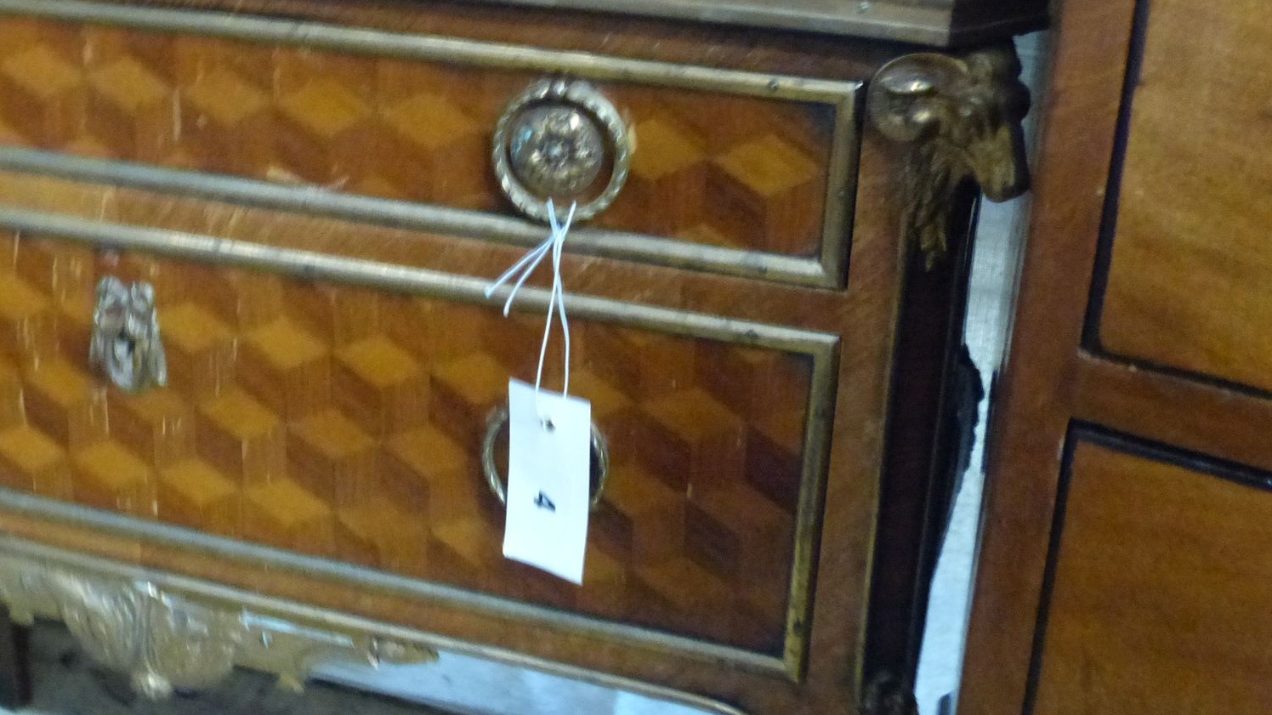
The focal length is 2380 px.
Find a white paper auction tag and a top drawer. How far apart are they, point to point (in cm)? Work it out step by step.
White paper auction tag: pixel (547, 480), depth: about 96.4 cm
Top drawer: pixel (244, 106), depth: about 97.5 cm
Difference across the image: about 19.6 cm
Depth difference = 97.5 - 96.4 = 1.1 cm
Straight-line distance = sqrt(difference across the image^2 + depth difference^2) = sqrt(19.6^2 + 1.1^2) = 19.6 cm
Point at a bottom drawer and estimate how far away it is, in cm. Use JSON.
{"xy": [232, 394], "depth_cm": 102.3}
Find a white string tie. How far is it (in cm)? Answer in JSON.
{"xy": [558, 287], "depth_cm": 94.2}
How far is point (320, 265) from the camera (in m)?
0.983
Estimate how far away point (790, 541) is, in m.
0.949
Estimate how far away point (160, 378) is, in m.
1.033
